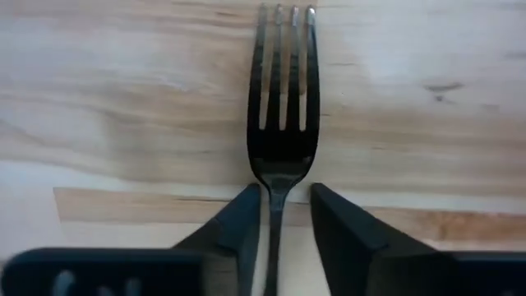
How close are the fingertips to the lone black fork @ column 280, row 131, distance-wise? About 34 millimeters.
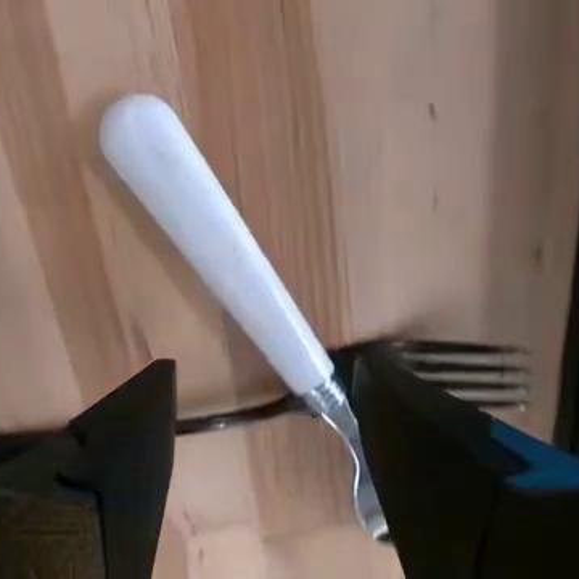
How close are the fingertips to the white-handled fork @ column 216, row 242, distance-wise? About 38 millimeters.
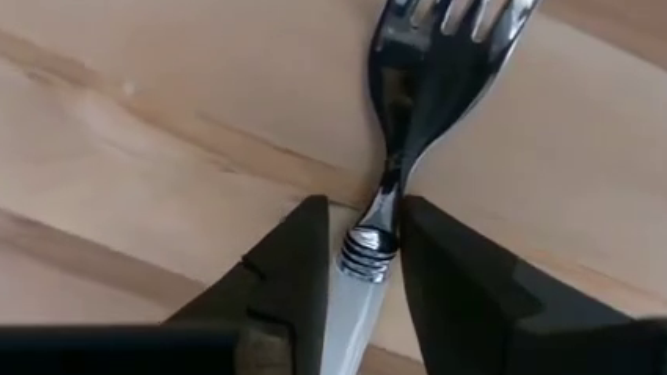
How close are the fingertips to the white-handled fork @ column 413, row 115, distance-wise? About 29 millimeters.
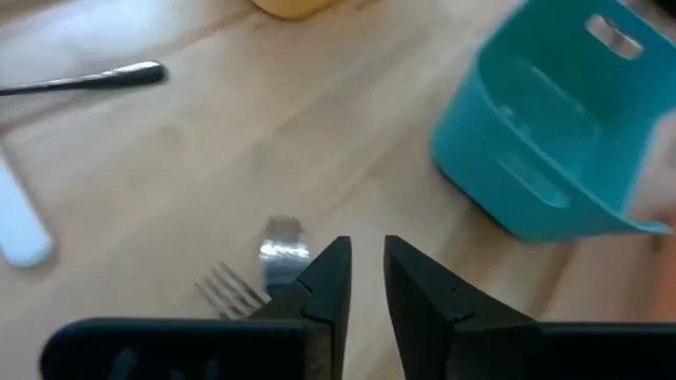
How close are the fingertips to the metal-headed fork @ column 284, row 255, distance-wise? About 94 millimeters.
